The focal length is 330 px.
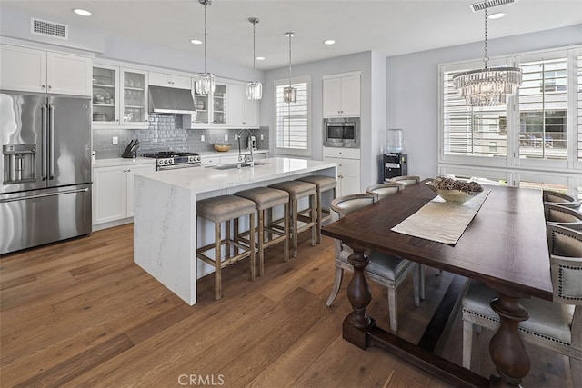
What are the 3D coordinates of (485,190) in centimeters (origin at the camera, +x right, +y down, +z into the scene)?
(194, -4, 325)

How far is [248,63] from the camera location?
19.8 ft

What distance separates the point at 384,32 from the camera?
4.23m

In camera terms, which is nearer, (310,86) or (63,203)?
(63,203)

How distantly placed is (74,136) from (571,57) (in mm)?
6169

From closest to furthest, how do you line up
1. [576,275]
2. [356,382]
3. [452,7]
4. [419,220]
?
[576,275], [356,382], [419,220], [452,7]

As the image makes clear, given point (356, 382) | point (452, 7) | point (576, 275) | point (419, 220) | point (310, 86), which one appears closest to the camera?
point (576, 275)

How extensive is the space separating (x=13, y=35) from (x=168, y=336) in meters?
3.68

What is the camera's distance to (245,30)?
4152mm

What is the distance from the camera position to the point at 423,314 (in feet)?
7.94

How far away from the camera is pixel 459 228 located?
6.50 ft

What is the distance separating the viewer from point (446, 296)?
8.76 ft

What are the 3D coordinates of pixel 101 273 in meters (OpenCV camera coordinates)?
(-1.84, 0.77, 3.15)

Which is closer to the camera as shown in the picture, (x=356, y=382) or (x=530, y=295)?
(x=530, y=295)

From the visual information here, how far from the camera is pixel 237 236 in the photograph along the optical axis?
3.33 meters

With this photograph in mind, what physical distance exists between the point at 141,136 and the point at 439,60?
4.90 metres

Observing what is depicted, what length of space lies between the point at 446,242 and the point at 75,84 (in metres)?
4.48

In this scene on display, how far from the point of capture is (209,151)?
6449 millimetres

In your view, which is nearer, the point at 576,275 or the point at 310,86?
the point at 576,275

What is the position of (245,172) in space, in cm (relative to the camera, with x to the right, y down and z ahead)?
(-47, -22, 330)

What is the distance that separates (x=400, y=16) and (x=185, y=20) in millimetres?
2480

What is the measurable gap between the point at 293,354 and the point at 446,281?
1.70 m

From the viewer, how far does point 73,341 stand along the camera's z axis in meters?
2.13
